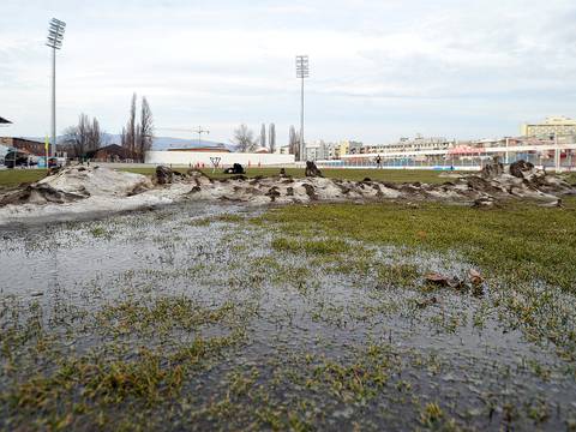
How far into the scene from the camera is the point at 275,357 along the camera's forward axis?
410 centimetres

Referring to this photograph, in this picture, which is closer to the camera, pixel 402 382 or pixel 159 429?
pixel 159 429

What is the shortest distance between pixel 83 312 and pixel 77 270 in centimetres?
218

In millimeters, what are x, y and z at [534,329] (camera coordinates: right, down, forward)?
(2559, 1180, 4924)

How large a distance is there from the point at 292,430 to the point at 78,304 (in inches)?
135

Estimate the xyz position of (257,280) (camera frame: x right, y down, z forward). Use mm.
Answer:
(-442, 921, 6604)

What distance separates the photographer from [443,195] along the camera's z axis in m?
23.1

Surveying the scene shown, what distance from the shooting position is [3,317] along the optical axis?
15.9ft

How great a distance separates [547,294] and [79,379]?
18.4 ft

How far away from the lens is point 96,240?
9832 mm

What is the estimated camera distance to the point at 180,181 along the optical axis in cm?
2379

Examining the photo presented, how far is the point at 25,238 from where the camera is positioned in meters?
9.98

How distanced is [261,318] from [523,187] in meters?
24.2

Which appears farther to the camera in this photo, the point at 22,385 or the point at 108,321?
the point at 108,321

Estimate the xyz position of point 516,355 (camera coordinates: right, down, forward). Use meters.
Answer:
(2.07, 1.27, 4.28)

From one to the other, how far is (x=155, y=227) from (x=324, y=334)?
27.3 ft

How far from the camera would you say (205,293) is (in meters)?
5.91

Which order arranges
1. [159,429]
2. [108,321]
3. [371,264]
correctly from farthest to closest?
[371,264], [108,321], [159,429]

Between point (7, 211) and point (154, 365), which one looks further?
point (7, 211)

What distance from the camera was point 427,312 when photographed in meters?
5.39

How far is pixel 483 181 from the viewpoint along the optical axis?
2526cm

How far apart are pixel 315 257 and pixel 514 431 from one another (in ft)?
17.5

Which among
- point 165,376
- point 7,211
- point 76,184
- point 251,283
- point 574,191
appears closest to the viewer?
point 165,376
